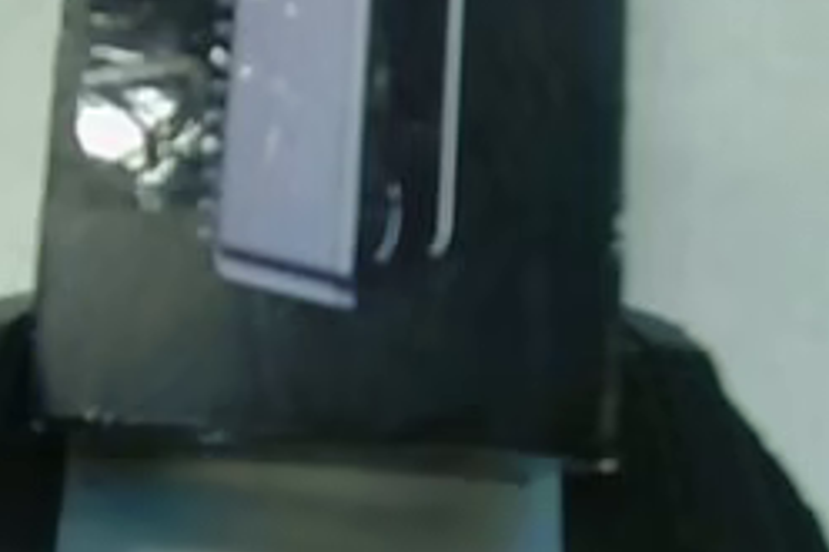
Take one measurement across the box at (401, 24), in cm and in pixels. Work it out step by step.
Real span ≈ 5.7 cm
Opposite edges: (65, 16), (620, 30)
Span in the image = sqrt((620 - 65)^2 + (30 - 16)^2) = 555 px
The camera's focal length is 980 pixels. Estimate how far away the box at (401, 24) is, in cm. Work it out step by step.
Depth = focal length * real span / span in the image = 980 * 5.7 / 555 = 10.1 cm
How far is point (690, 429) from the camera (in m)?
0.089
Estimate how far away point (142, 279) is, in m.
0.095
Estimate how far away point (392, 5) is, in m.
0.100
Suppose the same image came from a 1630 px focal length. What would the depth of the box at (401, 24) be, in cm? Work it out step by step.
Depth = focal length * real span / span in the image = 1630 * 5.7 / 555 = 16.7 cm
